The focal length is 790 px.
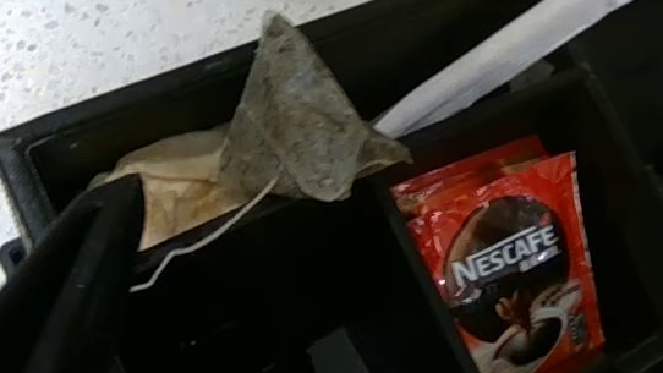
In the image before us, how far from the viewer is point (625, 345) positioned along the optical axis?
0.250m

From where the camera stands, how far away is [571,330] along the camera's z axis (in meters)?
0.250

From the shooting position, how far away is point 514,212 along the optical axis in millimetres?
236

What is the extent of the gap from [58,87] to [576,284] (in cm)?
19.2

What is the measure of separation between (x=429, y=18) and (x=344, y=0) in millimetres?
115

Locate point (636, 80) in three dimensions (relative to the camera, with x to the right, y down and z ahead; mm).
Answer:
(132, -45, 342)

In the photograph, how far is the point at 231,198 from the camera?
0.197 metres

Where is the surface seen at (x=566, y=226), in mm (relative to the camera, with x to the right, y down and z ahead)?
(73, 13, 242)

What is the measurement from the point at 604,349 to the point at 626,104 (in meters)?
0.122

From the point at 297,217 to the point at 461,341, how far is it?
0.167ft

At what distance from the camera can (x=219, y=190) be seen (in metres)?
0.201

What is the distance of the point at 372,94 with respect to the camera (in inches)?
9.36

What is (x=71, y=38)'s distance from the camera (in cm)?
29.7

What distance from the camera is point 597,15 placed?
23.1 centimetres

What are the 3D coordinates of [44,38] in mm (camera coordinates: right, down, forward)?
(-106, -54, 294)

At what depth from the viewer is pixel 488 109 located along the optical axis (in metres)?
0.222
